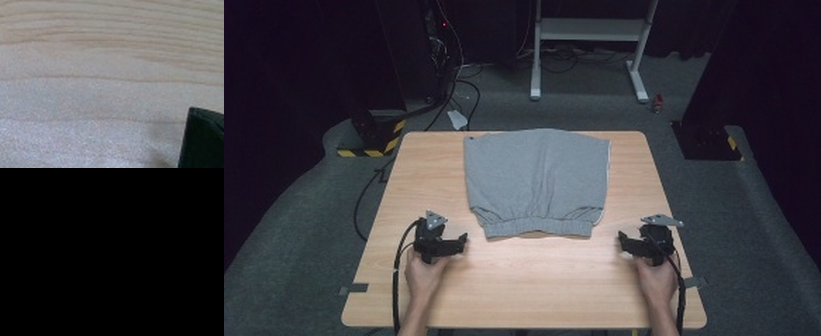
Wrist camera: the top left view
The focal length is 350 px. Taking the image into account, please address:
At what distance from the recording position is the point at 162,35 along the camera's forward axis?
139 millimetres

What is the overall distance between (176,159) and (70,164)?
33 millimetres

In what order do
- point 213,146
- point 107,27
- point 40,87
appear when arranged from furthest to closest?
1. point 107,27
2. point 40,87
3. point 213,146

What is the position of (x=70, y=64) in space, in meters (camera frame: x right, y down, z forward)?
(-0.015, -0.007, 0.123)

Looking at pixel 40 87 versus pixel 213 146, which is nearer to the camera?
pixel 213 146

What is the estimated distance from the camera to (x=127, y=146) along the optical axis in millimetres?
110

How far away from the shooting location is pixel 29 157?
0.10 m

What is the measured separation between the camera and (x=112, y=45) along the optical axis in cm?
13.2

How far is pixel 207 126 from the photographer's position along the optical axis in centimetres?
8.6

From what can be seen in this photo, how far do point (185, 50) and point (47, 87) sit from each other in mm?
53

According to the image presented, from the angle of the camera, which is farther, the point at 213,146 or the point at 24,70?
the point at 24,70

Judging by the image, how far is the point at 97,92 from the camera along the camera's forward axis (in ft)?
0.39

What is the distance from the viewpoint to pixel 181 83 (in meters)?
0.13

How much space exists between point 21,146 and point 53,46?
41mm

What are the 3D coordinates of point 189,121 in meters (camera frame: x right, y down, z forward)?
(0.019, 0.010, 0.092)

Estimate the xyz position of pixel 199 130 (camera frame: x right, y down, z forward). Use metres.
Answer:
(0.020, 0.011, 0.089)

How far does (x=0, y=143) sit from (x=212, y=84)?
0.07 meters

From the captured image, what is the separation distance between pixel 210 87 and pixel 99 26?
0.04m

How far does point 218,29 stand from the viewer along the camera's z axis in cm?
14.6

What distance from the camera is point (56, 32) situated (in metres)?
0.13

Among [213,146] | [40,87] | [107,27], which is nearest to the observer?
[213,146]

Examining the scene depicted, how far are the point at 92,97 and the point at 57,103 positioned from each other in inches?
0.48

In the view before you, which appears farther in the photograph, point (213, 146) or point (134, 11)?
point (134, 11)
